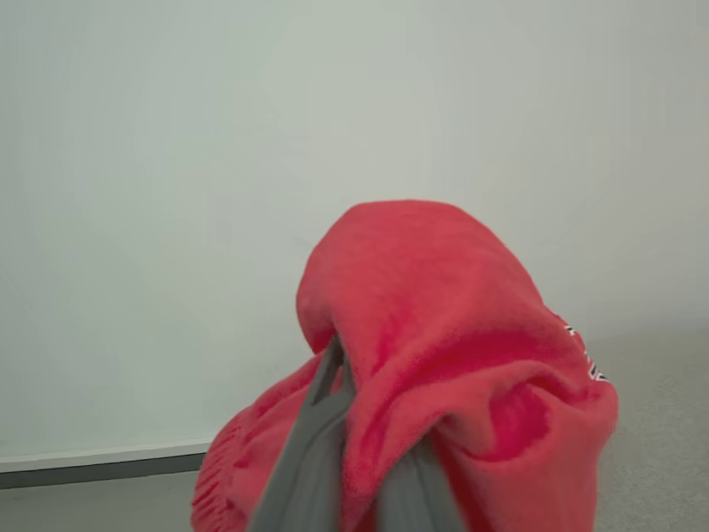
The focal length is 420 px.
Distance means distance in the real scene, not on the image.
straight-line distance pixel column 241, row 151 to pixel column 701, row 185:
79.1 centimetres
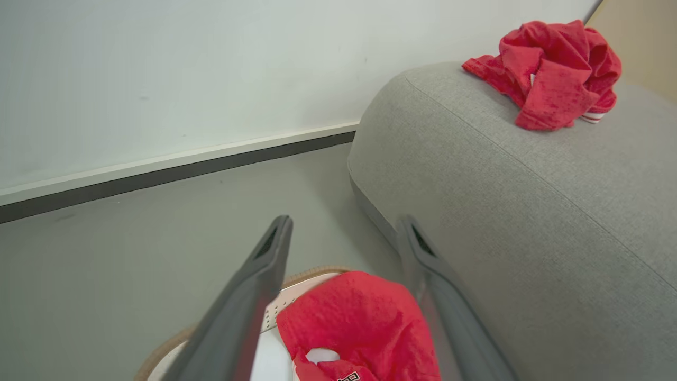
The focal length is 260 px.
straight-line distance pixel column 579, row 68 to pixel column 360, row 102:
50.2 centimetres
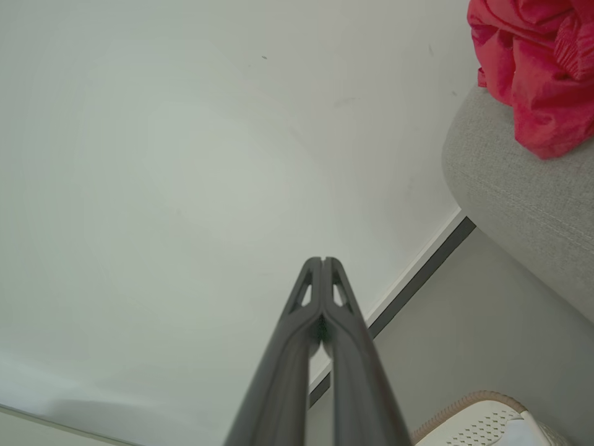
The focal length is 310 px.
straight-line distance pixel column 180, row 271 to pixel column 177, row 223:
12.8 centimetres
